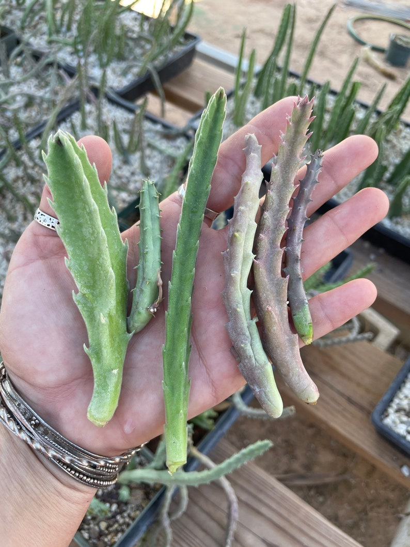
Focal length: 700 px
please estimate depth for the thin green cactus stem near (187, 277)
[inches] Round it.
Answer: 11 inches
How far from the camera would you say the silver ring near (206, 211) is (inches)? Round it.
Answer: 12 inches
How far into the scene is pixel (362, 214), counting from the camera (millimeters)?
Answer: 288 millimeters
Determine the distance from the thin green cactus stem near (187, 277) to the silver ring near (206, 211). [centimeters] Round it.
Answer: 4 centimeters
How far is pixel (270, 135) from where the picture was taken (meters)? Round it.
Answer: 0.30 meters
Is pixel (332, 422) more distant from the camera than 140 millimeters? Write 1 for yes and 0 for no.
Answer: 1
